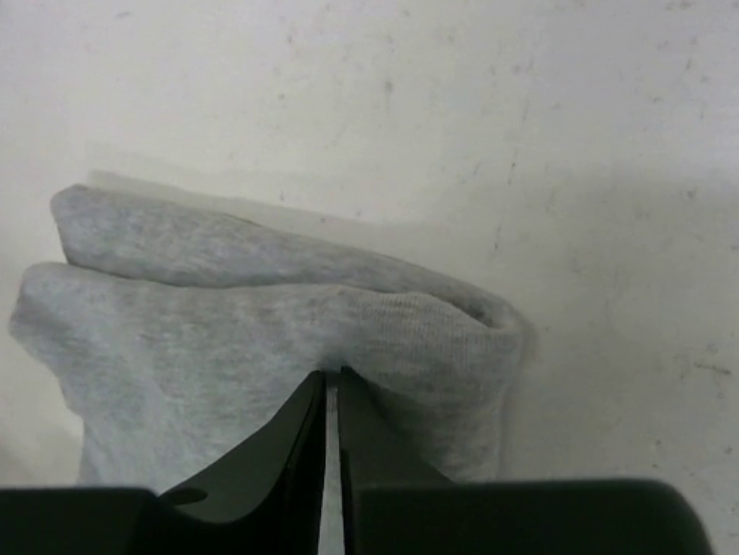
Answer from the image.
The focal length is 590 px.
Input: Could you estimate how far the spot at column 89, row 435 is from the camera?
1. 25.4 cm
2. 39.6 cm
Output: 1
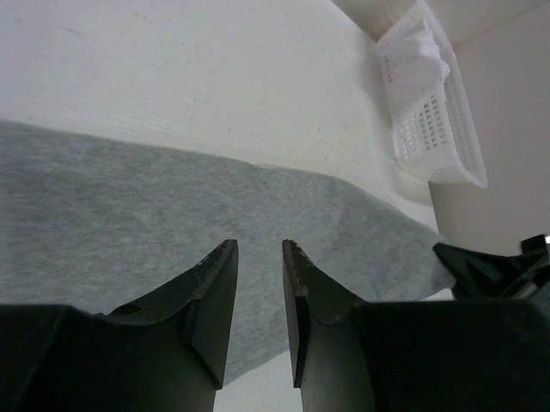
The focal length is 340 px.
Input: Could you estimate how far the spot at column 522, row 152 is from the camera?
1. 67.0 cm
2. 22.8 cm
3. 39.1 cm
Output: 1
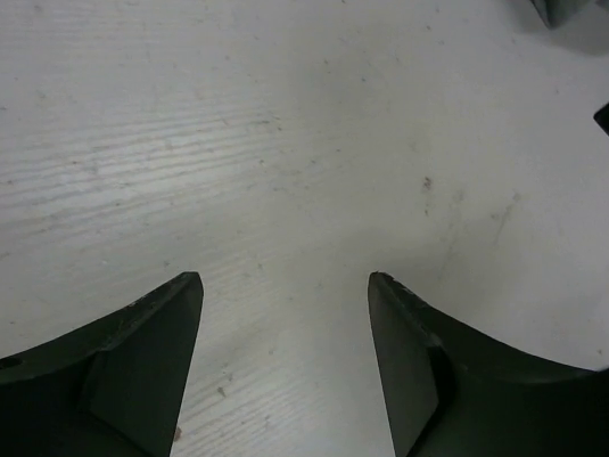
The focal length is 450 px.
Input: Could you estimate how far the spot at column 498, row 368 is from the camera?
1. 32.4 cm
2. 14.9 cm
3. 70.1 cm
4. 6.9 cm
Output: 4
